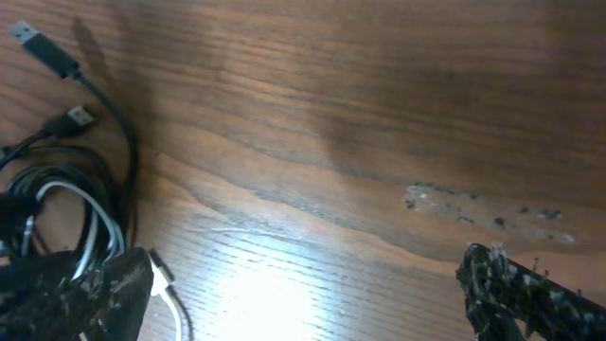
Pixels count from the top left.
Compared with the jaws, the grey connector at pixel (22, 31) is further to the left in the image.
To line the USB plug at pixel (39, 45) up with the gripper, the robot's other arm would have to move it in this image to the right.
